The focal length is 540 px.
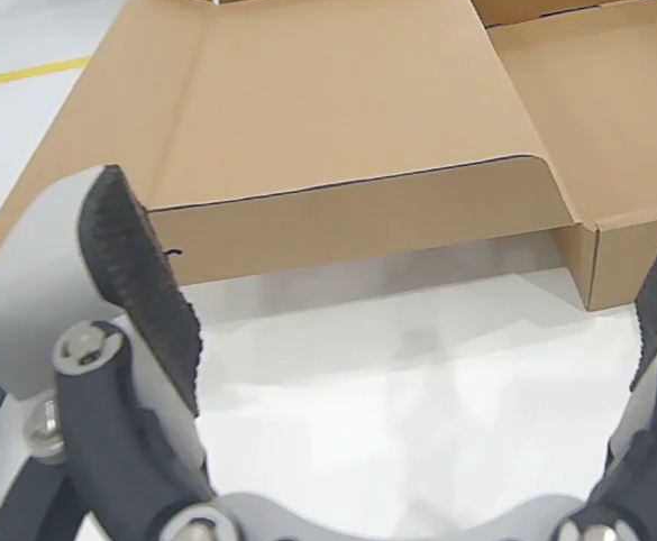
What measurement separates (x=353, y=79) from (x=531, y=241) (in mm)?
154

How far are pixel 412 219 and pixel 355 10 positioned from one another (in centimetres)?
23.0

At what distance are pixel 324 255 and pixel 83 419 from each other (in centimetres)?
19.4

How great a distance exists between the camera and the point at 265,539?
6.9cm

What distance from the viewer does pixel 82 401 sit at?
0.09m

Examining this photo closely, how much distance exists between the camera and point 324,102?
32.8cm

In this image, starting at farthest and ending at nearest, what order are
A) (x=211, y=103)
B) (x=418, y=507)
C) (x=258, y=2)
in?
(x=258, y=2) > (x=211, y=103) > (x=418, y=507)

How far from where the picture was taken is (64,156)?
0.988 ft

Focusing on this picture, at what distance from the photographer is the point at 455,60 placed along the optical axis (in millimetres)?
331

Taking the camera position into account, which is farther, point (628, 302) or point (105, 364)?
point (628, 302)

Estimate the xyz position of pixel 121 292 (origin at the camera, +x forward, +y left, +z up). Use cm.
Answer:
(9.8, 3.5, -0.3)

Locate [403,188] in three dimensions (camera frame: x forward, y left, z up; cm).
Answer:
(24.6, -3.5, 3.8)

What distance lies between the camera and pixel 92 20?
2502mm

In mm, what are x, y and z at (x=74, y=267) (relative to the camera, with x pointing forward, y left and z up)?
(92, 40, 1)

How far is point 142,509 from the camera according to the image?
0.243ft

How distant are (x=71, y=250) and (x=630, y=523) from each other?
8.9 cm

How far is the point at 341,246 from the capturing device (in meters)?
0.27

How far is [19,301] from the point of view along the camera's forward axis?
0.09m

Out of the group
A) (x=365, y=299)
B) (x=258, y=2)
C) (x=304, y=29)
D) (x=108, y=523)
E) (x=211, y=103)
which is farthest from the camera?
(x=258, y=2)

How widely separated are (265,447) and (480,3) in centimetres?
42.9

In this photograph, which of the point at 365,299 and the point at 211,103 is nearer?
the point at 365,299

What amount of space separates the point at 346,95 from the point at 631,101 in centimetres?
21.6

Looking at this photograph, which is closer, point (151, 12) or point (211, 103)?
point (211, 103)
